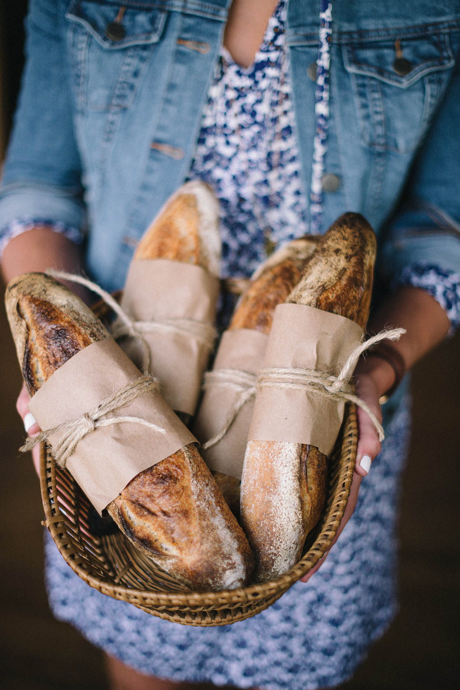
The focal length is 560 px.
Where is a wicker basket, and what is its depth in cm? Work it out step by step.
Location: (153, 582)
Opposite edges: (62, 551), (335, 532)
Span in the image = sqrt((335 - 62)^2 + (551 - 532)^2) = 274 px
Physical span ≈ 20.3 cm
Depth = focal length * physical span / span in the image = 560 * 20.3 / 274 = 41.5 cm
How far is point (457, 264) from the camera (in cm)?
59.1
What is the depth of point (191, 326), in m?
0.520
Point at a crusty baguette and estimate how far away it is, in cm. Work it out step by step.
Location: (304, 464)
Opposite edges: (260, 580), (354, 213)
Span in the image = sqrt((354 - 260)^2 + (580 - 213)^2) = 379 px
Physical span ≈ 29.5 cm
Depth = focal length * physical span / span in the image = 560 * 29.5 / 379 = 43.6 cm
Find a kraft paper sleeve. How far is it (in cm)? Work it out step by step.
Location: (114, 440)
Opposite edges: (70, 358), (138, 473)
Span in the image = sqrt((138 - 70)^2 + (473 - 358)^2) = 134 px
Physical span ≈ 10.2 cm
Depth = focal length * physical span / span in the image = 560 * 10.2 / 134 = 42.6 cm
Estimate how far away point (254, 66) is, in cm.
57.0
